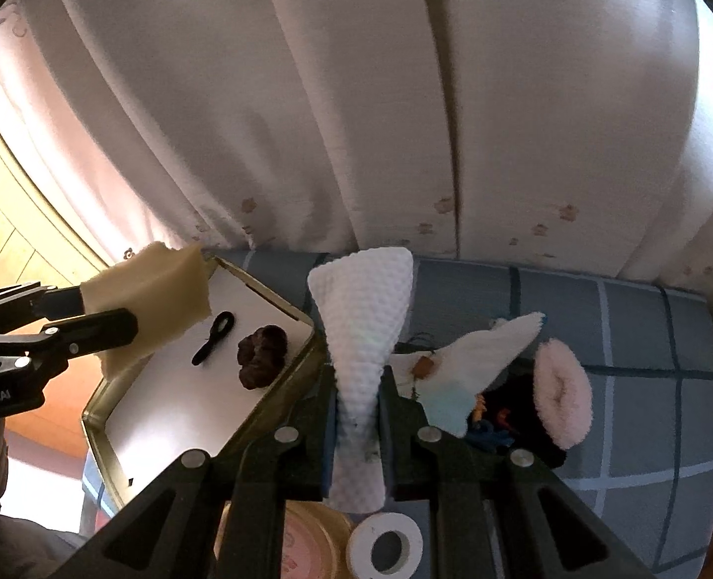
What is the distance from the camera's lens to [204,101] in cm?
21.0

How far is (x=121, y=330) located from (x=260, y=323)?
0.638 ft

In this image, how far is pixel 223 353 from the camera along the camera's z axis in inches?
11.75

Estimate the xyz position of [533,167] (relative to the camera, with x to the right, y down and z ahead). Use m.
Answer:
(0.131, -0.091, 0.186)

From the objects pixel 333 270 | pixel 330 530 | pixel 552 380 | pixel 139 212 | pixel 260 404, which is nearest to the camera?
pixel 333 270

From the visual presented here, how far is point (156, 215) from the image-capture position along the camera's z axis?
32.9 centimetres

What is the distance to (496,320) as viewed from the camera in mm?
260

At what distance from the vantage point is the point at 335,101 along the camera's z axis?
17.8 cm

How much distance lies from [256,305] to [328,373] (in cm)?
23.6

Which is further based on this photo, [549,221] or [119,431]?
[119,431]

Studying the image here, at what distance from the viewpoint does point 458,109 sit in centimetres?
16.8

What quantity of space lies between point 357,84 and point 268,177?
162 mm

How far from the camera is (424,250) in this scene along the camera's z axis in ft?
1.012

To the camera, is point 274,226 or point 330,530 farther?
point 274,226

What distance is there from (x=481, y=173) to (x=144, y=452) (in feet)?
1.422

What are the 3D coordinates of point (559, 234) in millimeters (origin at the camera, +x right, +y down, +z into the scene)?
(186, -52, 233)

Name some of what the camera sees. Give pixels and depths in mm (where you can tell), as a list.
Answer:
- blue checked worktop (637,332)
- gold-rimmed tray (277,389): 226 mm
- white dimpled cloth (361,322): 111 mm
- pink roll (560,397): 172 mm

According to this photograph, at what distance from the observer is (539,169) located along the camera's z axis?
0.185 metres
